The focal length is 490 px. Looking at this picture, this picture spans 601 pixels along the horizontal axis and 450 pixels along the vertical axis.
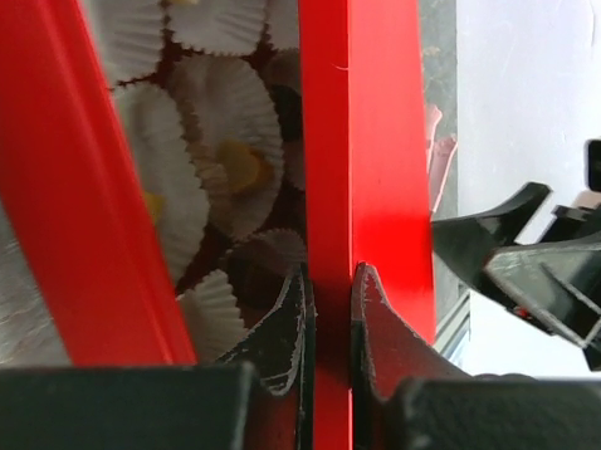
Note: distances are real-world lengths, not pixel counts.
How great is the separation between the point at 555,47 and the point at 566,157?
148mm

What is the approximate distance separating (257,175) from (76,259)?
10.5 centimetres

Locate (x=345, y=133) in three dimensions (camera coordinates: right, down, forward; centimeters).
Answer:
(1.0, -2.1, 11.2)

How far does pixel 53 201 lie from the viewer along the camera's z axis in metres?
0.157

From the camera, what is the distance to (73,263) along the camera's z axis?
0.165m

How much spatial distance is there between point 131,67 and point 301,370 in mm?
170

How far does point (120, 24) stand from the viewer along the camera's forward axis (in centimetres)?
20.2

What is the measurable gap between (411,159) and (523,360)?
0.608 meters

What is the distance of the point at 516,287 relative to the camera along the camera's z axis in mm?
273

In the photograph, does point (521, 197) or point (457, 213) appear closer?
point (521, 197)

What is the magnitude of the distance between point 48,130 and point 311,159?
0.079 metres

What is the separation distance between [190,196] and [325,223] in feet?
0.395

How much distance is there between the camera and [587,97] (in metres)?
0.611

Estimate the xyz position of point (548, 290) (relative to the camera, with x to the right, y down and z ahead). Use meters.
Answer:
(0.146, 0.039, 0.278)

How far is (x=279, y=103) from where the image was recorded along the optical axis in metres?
0.261

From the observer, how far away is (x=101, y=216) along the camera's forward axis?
5.89 inches

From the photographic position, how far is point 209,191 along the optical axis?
23.3cm

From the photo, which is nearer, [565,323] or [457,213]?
[565,323]

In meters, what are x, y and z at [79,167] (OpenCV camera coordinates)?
(-0.062, -0.016, 0.145)

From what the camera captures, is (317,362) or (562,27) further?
(562,27)

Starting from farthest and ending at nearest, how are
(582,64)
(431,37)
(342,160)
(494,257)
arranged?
(582,64) → (431,37) → (494,257) → (342,160)

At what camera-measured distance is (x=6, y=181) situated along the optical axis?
16.3cm

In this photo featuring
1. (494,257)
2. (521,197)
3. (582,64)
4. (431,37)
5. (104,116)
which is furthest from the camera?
(582,64)
